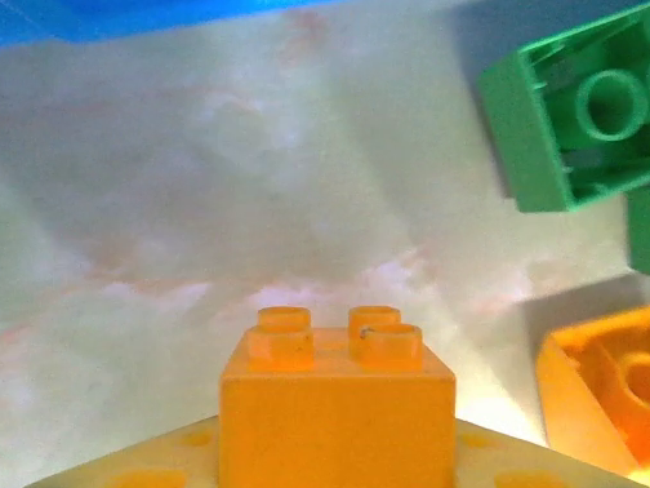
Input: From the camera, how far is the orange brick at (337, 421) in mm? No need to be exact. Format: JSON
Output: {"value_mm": 68}
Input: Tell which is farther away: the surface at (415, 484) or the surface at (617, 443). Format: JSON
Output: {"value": "surface at (617, 443)"}
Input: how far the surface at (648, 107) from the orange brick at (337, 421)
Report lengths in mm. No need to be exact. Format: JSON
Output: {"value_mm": 86}
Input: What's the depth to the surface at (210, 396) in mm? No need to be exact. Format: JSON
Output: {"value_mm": 109}
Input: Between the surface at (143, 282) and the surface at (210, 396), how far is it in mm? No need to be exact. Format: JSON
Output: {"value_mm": 28}
